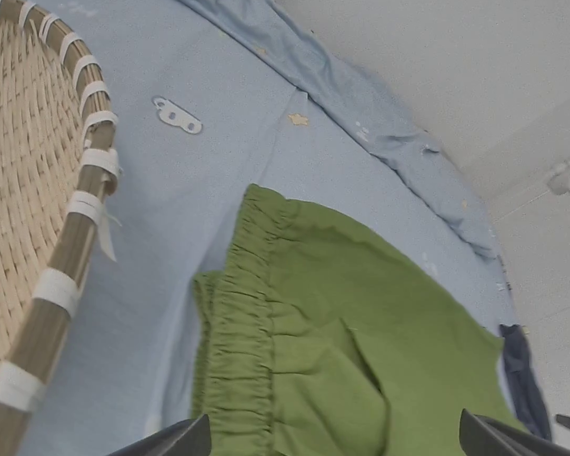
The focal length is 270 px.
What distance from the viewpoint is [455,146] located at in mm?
1486

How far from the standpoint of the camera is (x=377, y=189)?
0.433 meters

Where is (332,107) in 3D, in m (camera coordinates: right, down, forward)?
(0.081, -0.222, 0.487)

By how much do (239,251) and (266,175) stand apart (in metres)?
0.135

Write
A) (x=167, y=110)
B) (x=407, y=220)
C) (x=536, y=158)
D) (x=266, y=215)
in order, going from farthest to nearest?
1. (x=536, y=158)
2. (x=407, y=220)
3. (x=167, y=110)
4. (x=266, y=215)

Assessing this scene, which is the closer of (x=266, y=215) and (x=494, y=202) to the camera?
(x=266, y=215)

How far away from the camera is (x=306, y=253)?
7.38 inches

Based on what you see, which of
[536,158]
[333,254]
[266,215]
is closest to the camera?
[266,215]

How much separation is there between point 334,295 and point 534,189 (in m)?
1.380

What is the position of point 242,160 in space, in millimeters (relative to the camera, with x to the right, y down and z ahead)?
(-40, -63, 260)

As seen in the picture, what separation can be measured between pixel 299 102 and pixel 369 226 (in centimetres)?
23.6

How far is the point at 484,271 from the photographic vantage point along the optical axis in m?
0.653

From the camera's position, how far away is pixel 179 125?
0.773 ft

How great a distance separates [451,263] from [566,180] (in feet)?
3.294

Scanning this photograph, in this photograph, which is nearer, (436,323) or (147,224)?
(147,224)

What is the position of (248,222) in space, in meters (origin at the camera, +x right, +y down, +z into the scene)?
(-0.021, -0.003, 0.158)

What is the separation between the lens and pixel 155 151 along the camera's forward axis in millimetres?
204

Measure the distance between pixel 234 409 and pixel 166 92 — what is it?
271mm

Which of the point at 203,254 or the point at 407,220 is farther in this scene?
the point at 407,220

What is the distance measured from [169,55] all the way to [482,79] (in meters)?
1.613

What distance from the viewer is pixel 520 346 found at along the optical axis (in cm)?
42.5

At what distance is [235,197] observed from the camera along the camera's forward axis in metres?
0.226

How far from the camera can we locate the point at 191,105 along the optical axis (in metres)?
0.263
